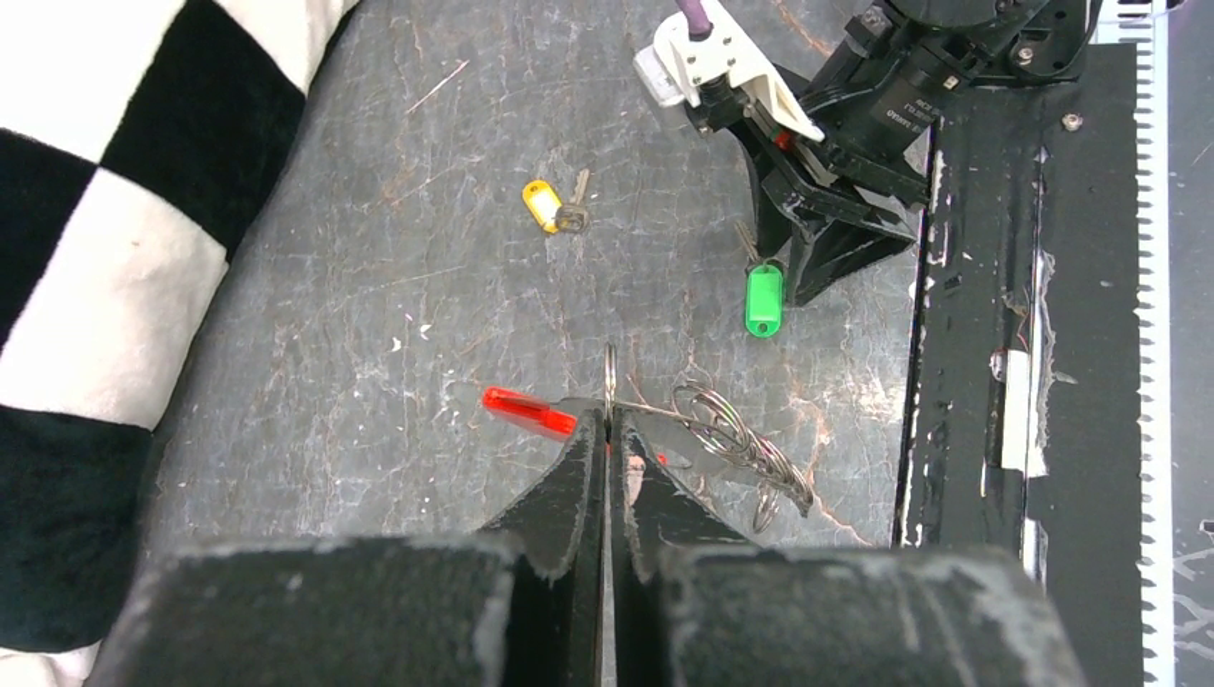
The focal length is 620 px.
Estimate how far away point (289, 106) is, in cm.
51.2
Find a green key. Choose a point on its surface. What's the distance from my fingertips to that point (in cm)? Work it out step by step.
Where the fingertips would meet: pixel (608, 423), depth ≈ 14.9 cm
Green key: pixel (765, 279), depth ≈ 40.1 cm
Forward = object depth − fingertip depth = 40.1 − 14.9 = 25.2 cm
Right of the fingertips ≈ 9.8 cm
Down from the fingertips ≈ -6.1 cm
Distance = √(forward² + right² + down²) = √(25.2² + 9.8² + (-6.1)²) = 27.7 cm
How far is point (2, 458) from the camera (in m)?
0.350
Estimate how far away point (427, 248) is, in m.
0.478
